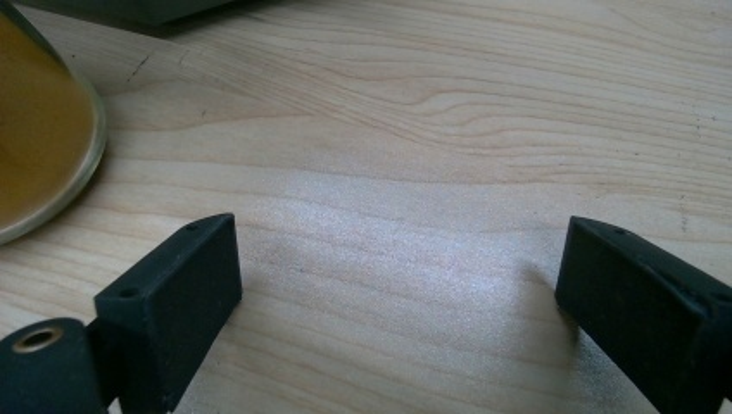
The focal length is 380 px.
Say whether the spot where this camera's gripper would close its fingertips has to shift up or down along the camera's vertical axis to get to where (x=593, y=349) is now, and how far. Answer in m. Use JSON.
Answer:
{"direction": "down", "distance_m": 0.020}

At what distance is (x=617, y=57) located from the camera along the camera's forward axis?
11.0cm

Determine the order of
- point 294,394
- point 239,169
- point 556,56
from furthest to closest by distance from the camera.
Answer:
point 556,56
point 239,169
point 294,394

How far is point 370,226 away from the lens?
0.082m

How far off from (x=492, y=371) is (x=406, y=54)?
3.39 inches

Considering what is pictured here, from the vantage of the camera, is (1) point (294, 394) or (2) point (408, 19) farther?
(2) point (408, 19)

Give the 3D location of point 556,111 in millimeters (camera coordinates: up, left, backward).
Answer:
(26, -51, -100)

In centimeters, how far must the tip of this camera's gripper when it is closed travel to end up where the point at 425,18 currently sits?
6.7

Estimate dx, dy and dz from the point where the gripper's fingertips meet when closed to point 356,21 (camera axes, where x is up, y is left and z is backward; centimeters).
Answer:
(6.4, 1.2, -0.4)

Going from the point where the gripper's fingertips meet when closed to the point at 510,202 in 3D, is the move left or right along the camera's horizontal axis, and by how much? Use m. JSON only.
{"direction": "right", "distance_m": 0.024}

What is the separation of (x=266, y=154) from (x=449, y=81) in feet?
0.177

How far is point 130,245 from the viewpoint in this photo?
0.080 metres

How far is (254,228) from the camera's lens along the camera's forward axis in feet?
0.269

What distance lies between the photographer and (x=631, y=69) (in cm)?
10.8

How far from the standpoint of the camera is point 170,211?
0.275 feet

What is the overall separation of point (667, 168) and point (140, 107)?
135mm

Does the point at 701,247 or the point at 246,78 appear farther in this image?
the point at 246,78

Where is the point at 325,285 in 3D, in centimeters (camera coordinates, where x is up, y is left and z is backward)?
(-1.6, 0.8, -7.6)

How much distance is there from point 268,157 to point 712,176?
107mm

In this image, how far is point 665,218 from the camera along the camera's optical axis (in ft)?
0.277

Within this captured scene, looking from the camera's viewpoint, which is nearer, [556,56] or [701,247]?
[701,247]

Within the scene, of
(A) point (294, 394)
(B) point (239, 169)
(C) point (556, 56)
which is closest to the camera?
(A) point (294, 394)

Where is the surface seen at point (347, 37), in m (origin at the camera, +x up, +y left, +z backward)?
(0.051, 0.005, -0.113)

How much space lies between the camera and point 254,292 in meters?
0.075

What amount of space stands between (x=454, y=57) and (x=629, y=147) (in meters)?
0.052

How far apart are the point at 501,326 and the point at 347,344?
3.0 cm

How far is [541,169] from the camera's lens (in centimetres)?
9.0
